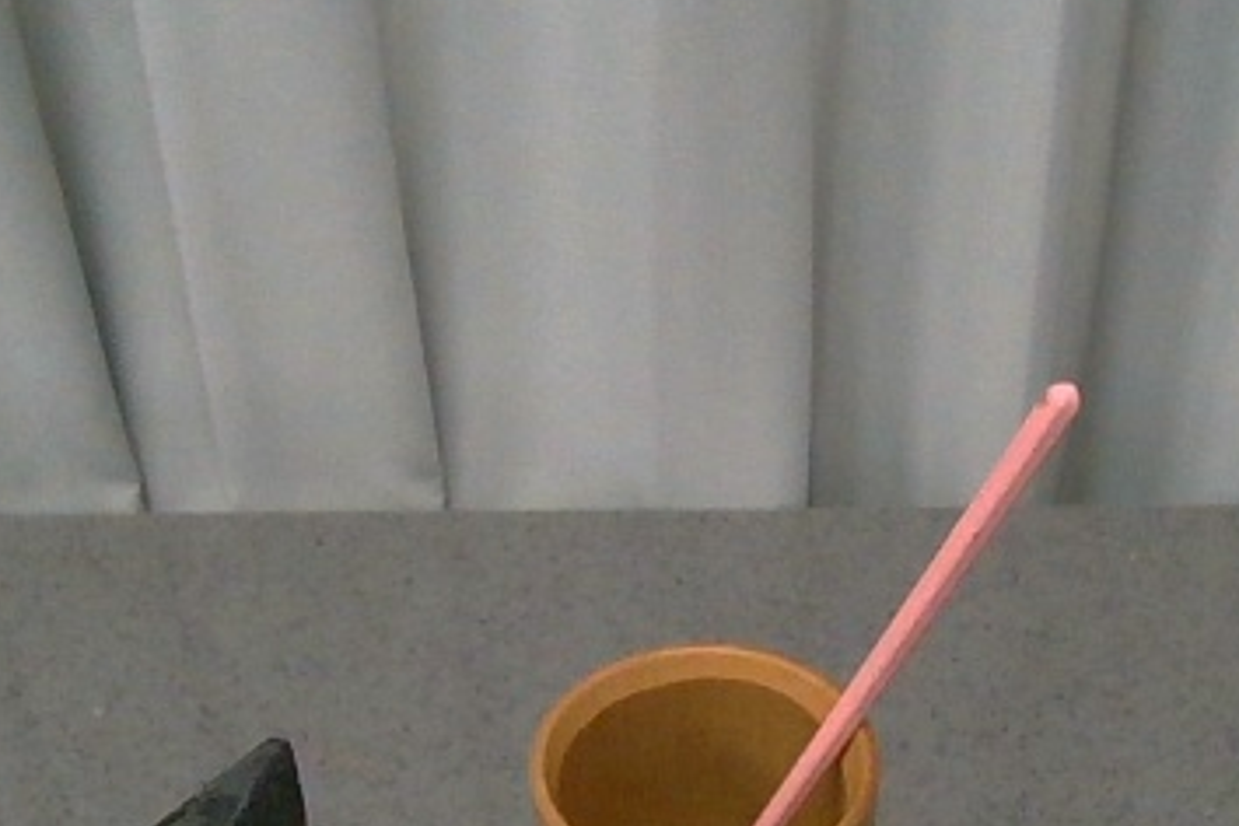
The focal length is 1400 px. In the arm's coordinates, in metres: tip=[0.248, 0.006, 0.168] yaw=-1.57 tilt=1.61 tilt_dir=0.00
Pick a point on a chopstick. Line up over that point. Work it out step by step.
Chopstick: pixel (911, 624)
Spot straight below the gripper: below the picture
Gap right in the picture ≈ 0.029 m
Gap up in the picture ≈ 0.181 m
Picture right, in the arm's axes = (cos(yaw), sin(yaw)) = (cos(-1.57), sin(-1.57)) = (0.001, -1.000)
Picture up, in the arm's axes = (-sin(yaw), cos(yaw)) = (1.000, 0.001)
Move = gap right × picture right + gap up × picture up = 0.029 × (0.001, -1.000) + 0.181 × (1.000, 0.001) = (0.181, -0.029) m
New position = tip + move = (0.248, 0.006) + (0.181, -0.029) = (0.429, -0.023) m
Distance to move = √(0.181² + (-0.029)²) = 0.183 m
Lined up already (within 0.02 m)? 0.183 ≥ 0.02, so no
